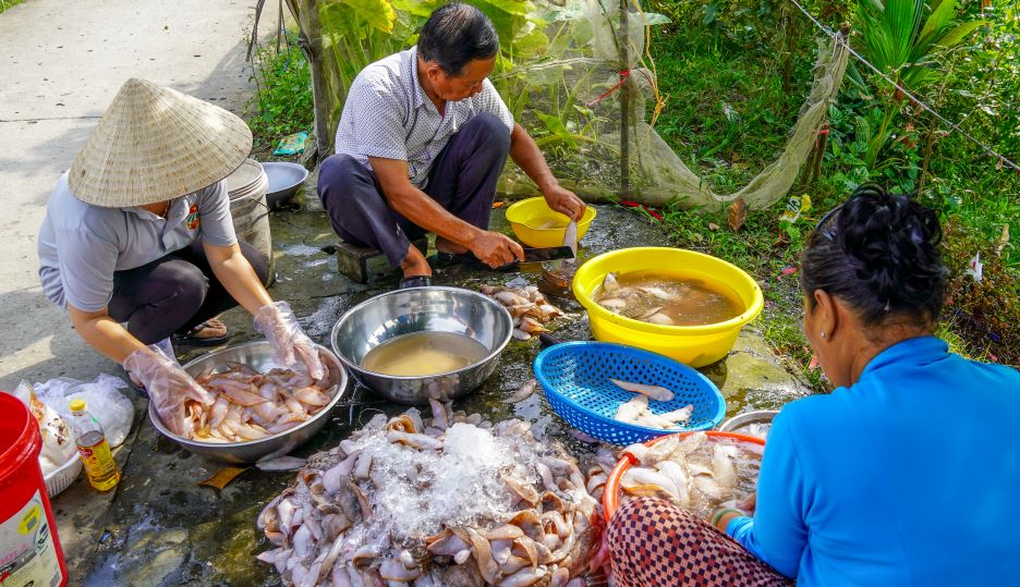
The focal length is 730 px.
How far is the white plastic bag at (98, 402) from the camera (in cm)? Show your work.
Edge pixels: (34, 383), (127, 437)
Physical span ~ 41.9 cm
Apparent span = sqrt((127 - 34)**2 + (437 - 383)**2) = 108 px
Distance from the camera = focal length * physical span / apparent span = 730 * 41.9 / 108 = 283.2 cm
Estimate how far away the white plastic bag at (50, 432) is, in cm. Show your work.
Edge pixels: (24, 381), (57, 468)
Physical span ~ 32.3 cm
Apparent span = sqrt((57 - 24)**2 + (468 - 381)**2) = 93 px
Distance from the camera = focal length * physical span / apparent span = 730 * 32.3 / 93 = 253.5 cm
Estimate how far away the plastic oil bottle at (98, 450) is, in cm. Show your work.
Edge pixels: (74, 398), (109, 491)
Physical span ~ 34.6 cm
Apparent span = sqrt((109 - 74)**2 + (491 - 398)**2) = 99 px
Distance from the camera = focal length * physical span / apparent span = 730 * 34.6 / 99 = 255.1 cm
